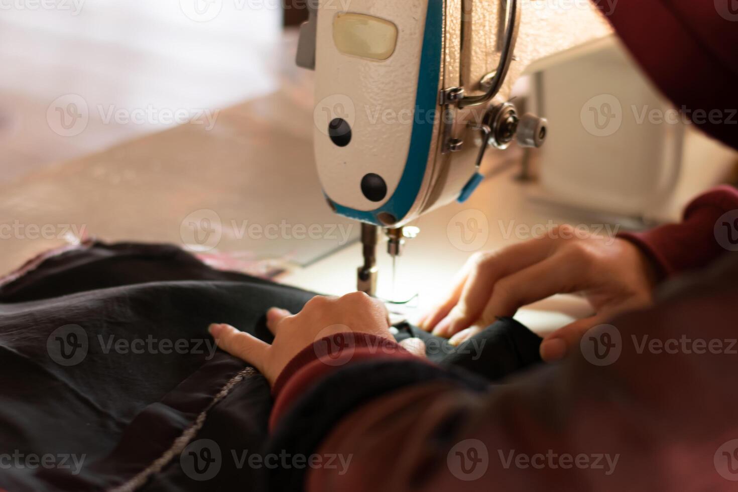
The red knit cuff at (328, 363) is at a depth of 63 cm.
